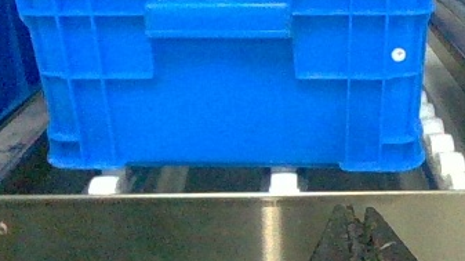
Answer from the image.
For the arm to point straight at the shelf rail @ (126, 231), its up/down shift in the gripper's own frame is 0.210 meters down.
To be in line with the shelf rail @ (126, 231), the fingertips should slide 0.138 meters left.
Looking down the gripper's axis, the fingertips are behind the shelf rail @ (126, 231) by 0.219 meters.
